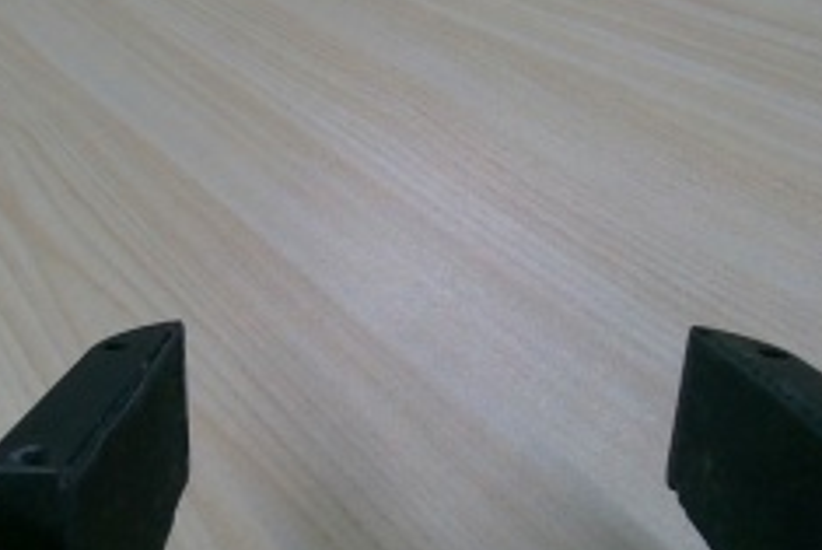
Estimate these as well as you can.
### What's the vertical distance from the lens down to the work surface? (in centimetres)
12.3 cm

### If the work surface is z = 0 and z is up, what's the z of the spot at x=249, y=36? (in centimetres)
0.0 cm

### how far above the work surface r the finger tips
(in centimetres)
2.7 cm

